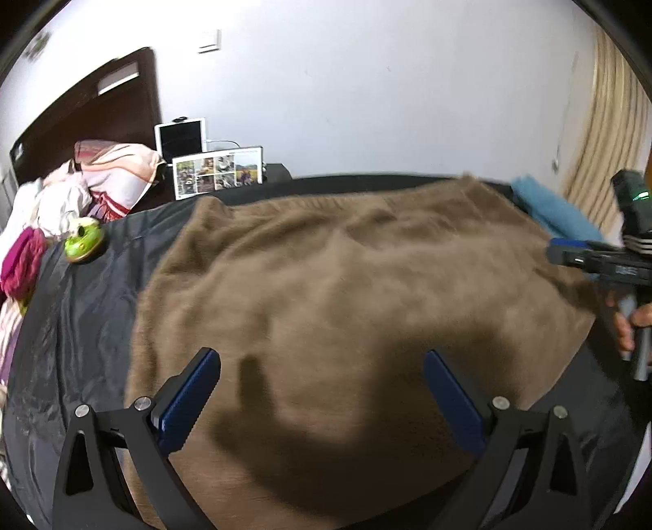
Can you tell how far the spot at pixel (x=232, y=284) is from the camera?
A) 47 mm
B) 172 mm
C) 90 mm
B
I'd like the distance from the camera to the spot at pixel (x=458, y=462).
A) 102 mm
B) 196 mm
A
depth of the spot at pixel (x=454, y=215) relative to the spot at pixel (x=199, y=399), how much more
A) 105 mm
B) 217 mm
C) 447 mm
B
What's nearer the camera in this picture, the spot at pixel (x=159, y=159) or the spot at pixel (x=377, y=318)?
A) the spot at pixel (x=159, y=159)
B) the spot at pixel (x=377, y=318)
B
